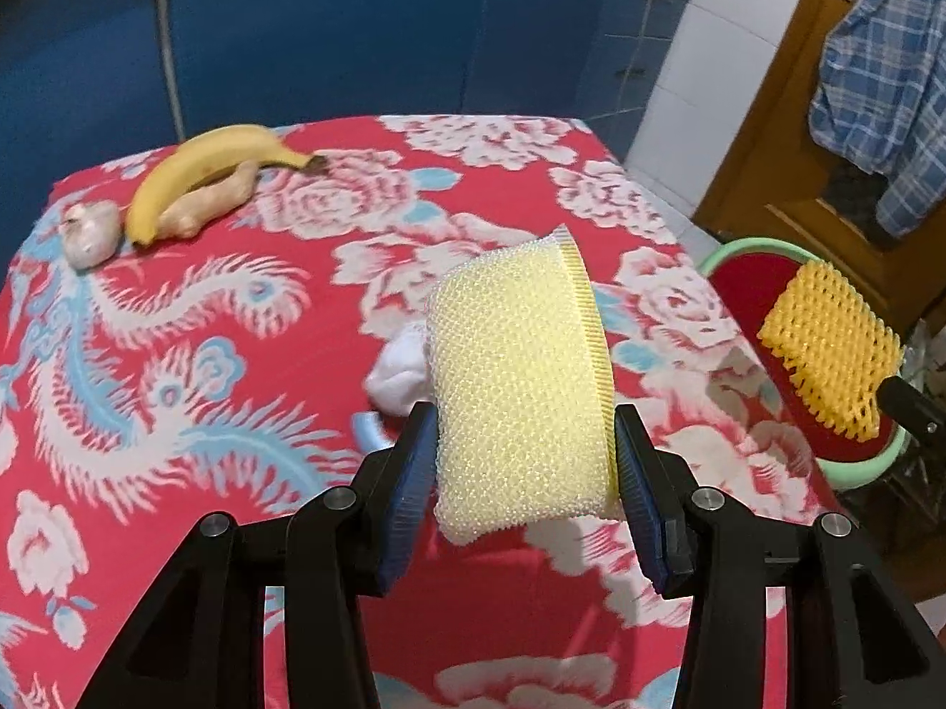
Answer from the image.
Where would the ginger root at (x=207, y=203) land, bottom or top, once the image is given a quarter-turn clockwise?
Top
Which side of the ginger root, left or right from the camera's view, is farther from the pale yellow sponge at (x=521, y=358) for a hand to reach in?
Left
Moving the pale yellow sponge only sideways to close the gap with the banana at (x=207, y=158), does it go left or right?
Left
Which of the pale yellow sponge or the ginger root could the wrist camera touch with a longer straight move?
The ginger root
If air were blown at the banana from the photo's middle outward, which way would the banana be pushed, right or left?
Left
